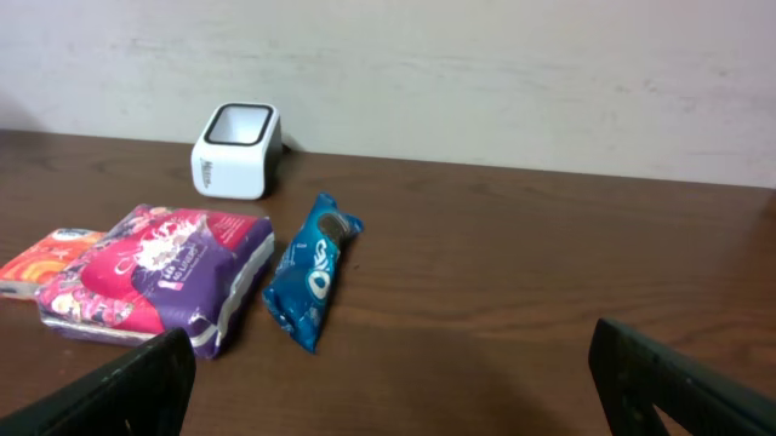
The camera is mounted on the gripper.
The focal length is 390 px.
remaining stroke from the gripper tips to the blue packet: 18 centimetres
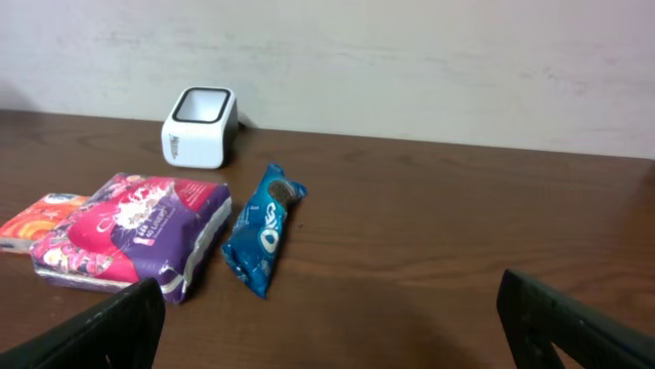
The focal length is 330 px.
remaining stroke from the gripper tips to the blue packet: 18 centimetres
